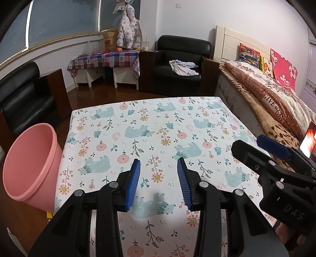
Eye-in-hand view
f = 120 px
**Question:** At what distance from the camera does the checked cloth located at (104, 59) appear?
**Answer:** 133.1 centimeters.

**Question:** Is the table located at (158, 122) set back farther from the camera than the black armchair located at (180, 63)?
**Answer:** No.

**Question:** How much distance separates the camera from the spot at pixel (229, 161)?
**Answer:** 22.7 centimeters.

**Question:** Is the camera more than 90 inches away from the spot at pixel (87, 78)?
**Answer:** No.

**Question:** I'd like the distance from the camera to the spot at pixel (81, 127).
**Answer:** 27.4 centimeters.

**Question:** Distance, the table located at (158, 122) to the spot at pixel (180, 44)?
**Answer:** 169.9 centimeters.

